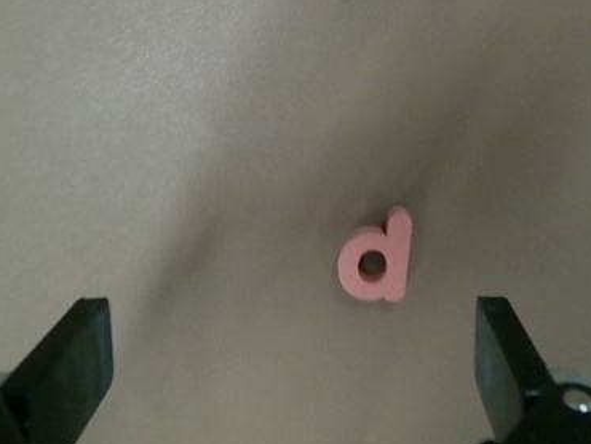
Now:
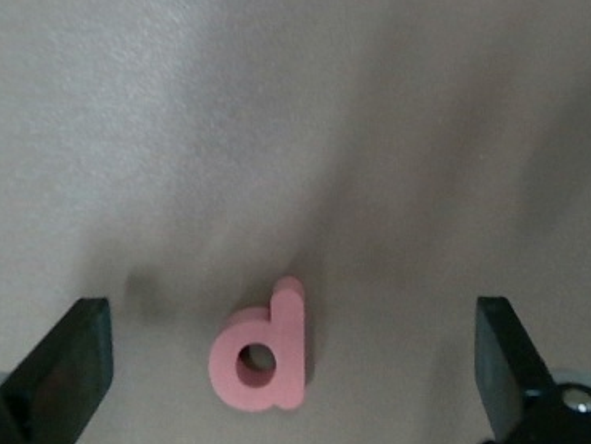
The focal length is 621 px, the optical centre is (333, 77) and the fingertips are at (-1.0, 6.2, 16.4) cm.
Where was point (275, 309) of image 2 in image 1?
[391, 226]
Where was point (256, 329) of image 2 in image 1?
[375, 239]
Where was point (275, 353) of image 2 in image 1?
[387, 258]
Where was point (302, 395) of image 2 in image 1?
[404, 292]
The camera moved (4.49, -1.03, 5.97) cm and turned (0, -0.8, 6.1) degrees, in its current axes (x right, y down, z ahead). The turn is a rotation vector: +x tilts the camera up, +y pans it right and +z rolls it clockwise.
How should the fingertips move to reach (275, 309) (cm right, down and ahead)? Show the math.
In image 1: (391, 226)
Lens distortion: small
Without the rotation = (391, 226) rotated by (0, 0.8, -6.1) degrees = (415, 219)
Parallax in x = 415 - 275 = 140 px
Pixels from centre = 415 - 333 = 82 px
Depth = (focal length * move right - pixels from centre * move ahead) / parallax = (621 * 4.49 - 82 * 5.97) / 140 = (2788.29 - 489.54) / 140 = 2298.75 / 140 = 16.4 cm
Right of the camera = (x - centre x) * depth / focal length = (275 - 333) * 16.4 / 621 = -1.5 cm
Down from the camera = (y - centre y) * depth / focal length = (309 - 77) * 16.4 / 621 = 6.1 cm
Offset = (right, down, depth) - fingertips = (-1.5, 6.1, 16.4) - (-1.0, 6.2, 16.4) = (-0.5, -0.1, 0.0) cm
Between the fingers? yes
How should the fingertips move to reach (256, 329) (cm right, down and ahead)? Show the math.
In image 1: (375, 239)
Lens distortion: small
Without the rotation = (375, 239) rotated by (0, 0.8, -6.1) degrees = (401, 233)
Parallax in x = 401 - 256 = 145 px
Pixels from centre = 401 - 333 = 68 px
Depth = (focal length * move right - pixels from centre * move ahead) / parallax = (621 * 4.49 - 68 * 5.97) / 145 = (2788.29 - 405.96) / 145 = 2382.33 / 145 = 16.4 cm
Right of the camera = (x - centre x) * depth / focal length = (256 - 333) * 16.4 / 621 = -2.0 cm
Down from the camera = (y - centre y) * depth / focal length = (329 - 77) * 16.4 / 621 = 6.7 cm
Offset = (right, down, depth) - fingertips = (-2.0, 6.7, 16.4) - (-1.0, 6.2, 16.4) = (-1.0, 0.5, 0.0) cm
Between the fingers? yes
